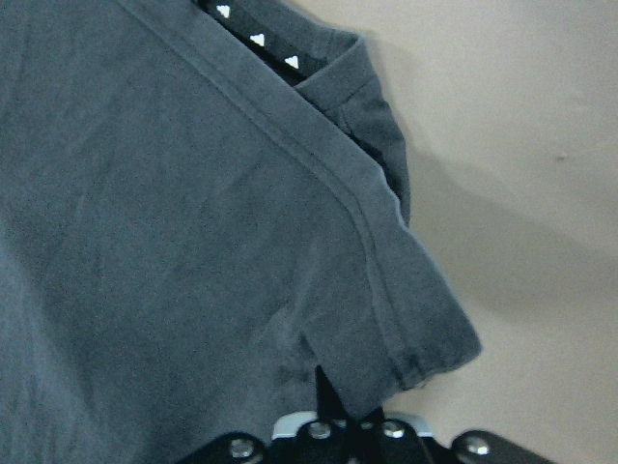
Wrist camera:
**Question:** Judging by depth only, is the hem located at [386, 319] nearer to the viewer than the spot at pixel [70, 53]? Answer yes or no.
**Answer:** yes

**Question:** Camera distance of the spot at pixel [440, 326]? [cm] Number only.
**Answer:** 14.5

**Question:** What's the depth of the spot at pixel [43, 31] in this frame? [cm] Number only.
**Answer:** 25.0

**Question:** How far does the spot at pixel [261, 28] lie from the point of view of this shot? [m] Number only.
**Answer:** 0.225

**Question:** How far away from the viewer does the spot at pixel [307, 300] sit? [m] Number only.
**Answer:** 0.185

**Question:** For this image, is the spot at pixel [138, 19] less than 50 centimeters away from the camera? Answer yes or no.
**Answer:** yes

